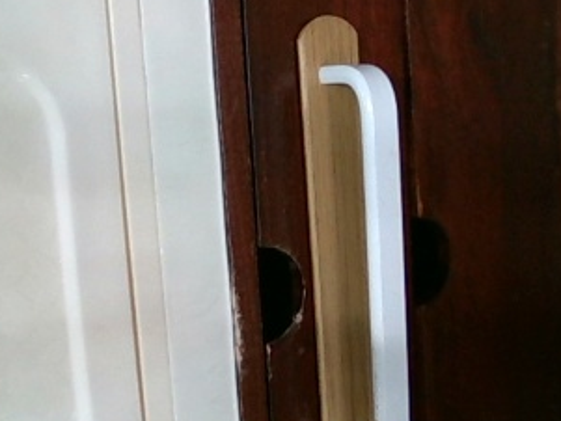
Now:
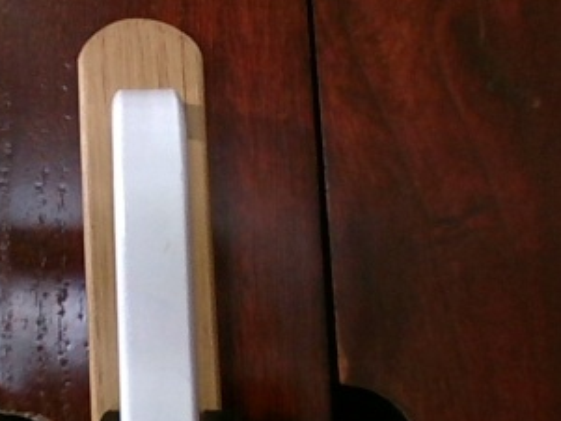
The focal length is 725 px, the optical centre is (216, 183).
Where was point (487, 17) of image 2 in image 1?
[484, 12]
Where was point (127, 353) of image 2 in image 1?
[370, 205]
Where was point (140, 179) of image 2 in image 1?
[372, 115]
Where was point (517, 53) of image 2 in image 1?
[495, 32]
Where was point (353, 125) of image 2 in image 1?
[425, 75]
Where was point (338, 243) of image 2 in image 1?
[419, 141]
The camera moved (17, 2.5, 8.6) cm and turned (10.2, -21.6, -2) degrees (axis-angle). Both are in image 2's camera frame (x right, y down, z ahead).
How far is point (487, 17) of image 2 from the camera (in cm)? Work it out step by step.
Match in image 1: (484, 12)
Lens distortion: small
Corrected for the turn = (484, 12) rotated by (-10.2, 21.6, 2) degrees = (857, 137)
Shift in x = 857 − 487 = 370 px
Pixels from centre = 857 − 216 = 641 px
Depth = (focal length × move right − pixels from centre × move ahead) ÷ shift = (725 × 17 − 641 × 8.6) ÷ 370 = (12325 − 5512.6) ÷ 370 = 6812.4 ÷ 370 = 18.4 cm
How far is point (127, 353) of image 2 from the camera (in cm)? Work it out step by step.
Match in image 1: (370, 205)
Lens distortion: small
Corrected for the turn = (370, 205) rotated by (-10.2, 21.6, 2) degrees = (703, 366)
Shift in x = 703 − 127 = 576 px
Pixels from centre = 703 − 216 = 487 px
Depth = (focal length × move right − pixels from centre × move ahead) ÷ shift = (725 × 17 − 487 × 8.6) ÷ 576 = (12325 − 4188.2) ÷ 576 = 8136.8 ÷ 576 = 14.1 cm
